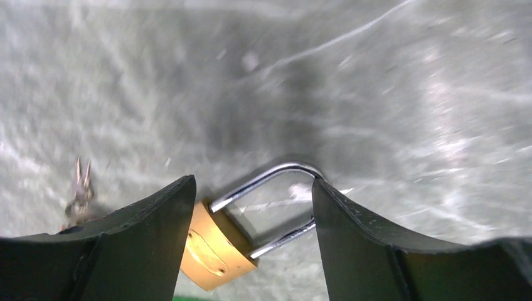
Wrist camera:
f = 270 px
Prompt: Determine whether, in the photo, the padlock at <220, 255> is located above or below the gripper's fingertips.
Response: below

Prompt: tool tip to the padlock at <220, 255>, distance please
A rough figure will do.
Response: about 0.06 metres

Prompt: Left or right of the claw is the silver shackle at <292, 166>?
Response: right

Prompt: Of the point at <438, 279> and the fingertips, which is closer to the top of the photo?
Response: the fingertips

